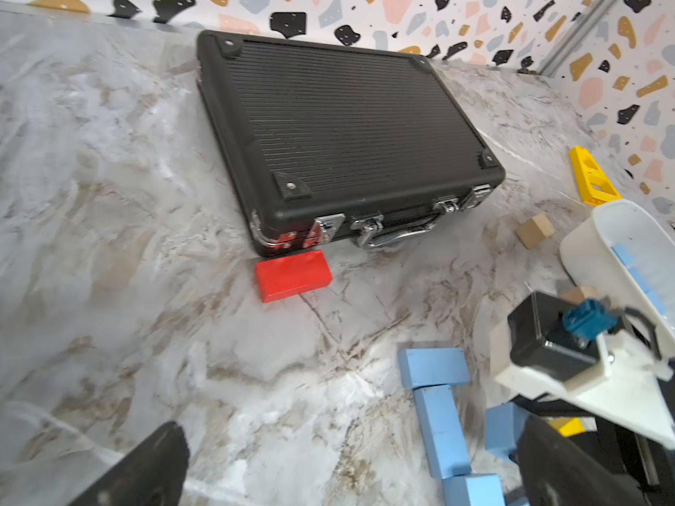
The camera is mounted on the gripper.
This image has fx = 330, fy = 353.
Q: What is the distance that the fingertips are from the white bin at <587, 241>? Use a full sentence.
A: The gap from the gripper tips to the white bin at <587, 241> is around 43.9cm.
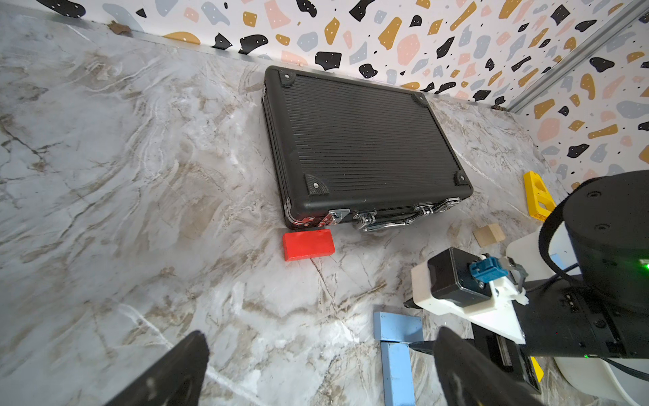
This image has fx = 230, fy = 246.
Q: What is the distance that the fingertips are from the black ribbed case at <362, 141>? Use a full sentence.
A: The gap from the gripper tips to the black ribbed case at <362, 141> is around 25.9cm.
